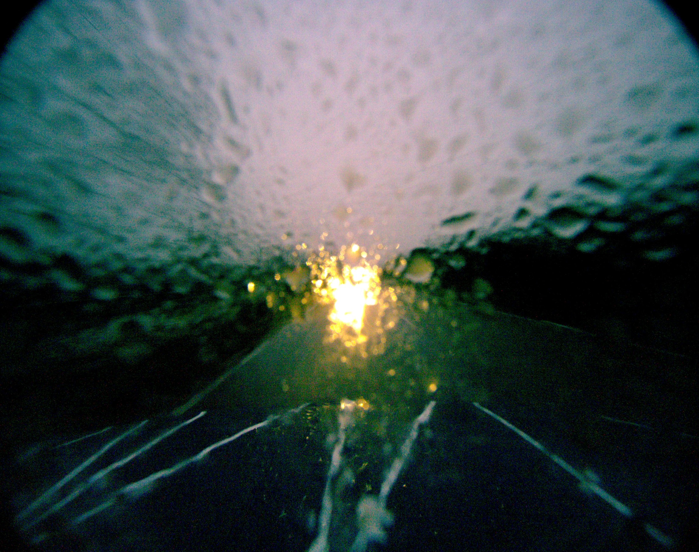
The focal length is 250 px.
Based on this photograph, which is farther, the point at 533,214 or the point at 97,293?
the point at 97,293

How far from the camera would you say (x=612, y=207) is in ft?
34.7

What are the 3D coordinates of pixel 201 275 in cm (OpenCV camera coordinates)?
(-822, -18, 1354)

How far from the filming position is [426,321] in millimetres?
8736

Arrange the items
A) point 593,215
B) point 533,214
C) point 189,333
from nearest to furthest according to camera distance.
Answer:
1. point 593,215
2. point 533,214
3. point 189,333

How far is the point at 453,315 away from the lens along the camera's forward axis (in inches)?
390

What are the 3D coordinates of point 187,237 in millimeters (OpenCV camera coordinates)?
(-8721, -2177, 13101)

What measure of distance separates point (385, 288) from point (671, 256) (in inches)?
945

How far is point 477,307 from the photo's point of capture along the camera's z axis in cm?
1207

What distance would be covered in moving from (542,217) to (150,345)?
23.3 metres

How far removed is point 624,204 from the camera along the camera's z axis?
9884 mm

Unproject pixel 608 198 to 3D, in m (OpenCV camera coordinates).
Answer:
(10.83, -3.38, 10.31)

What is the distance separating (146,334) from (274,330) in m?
14.0

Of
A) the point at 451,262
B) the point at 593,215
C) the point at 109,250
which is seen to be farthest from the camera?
the point at 451,262

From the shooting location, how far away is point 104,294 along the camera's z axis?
20.4m

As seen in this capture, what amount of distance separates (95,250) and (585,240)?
22098 millimetres

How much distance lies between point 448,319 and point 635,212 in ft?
27.8

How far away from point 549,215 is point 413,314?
10945 millimetres

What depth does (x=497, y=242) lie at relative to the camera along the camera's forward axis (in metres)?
19.7

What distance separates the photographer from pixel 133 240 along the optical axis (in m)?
10.2

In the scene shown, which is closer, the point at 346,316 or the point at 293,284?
the point at 346,316

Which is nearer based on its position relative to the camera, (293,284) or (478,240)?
(478,240)

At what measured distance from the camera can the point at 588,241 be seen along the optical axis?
11922mm
